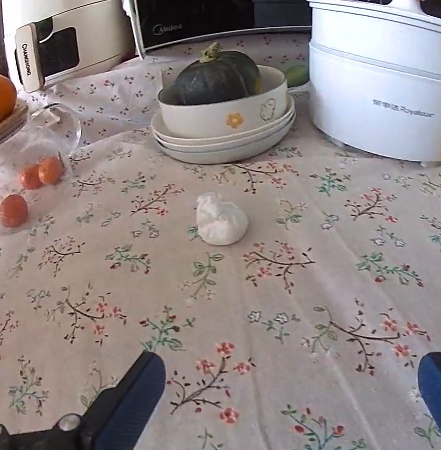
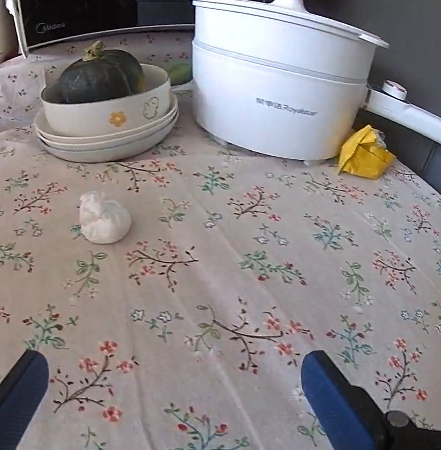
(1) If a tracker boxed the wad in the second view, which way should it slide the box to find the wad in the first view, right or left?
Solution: Right
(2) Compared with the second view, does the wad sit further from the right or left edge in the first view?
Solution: Left
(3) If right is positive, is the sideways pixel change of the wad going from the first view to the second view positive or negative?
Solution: Negative
